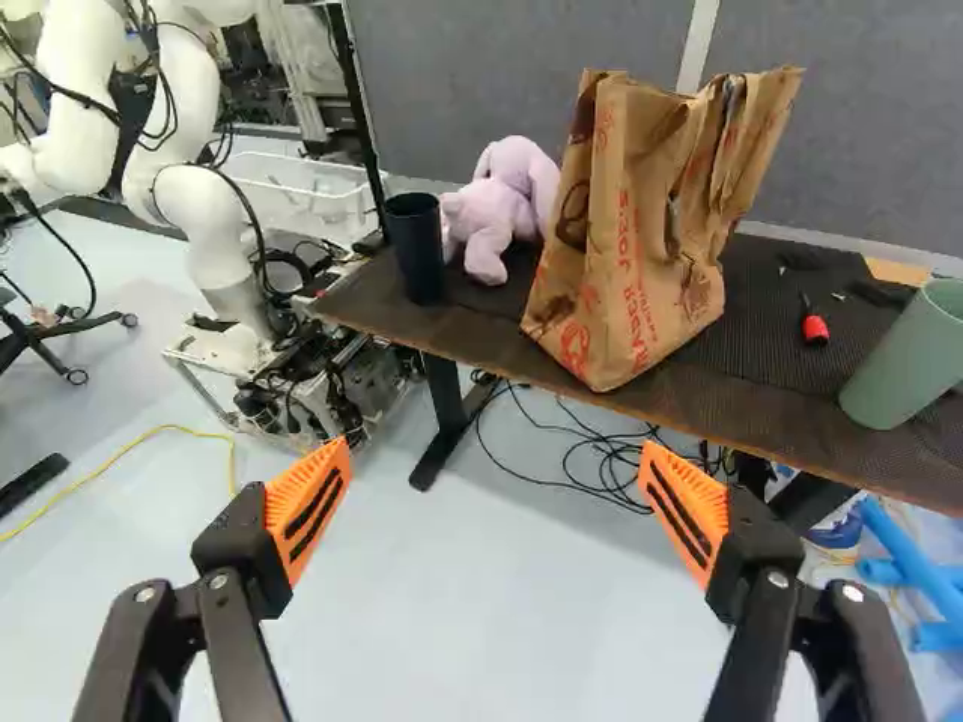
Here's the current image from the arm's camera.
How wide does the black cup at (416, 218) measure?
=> 74 mm.
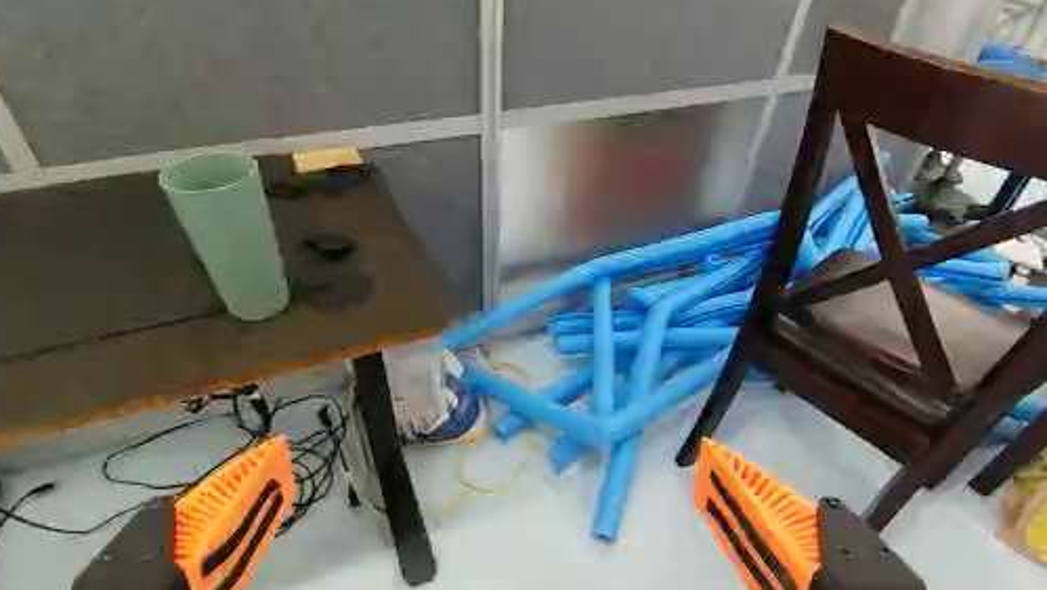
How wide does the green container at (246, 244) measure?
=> 81 mm.
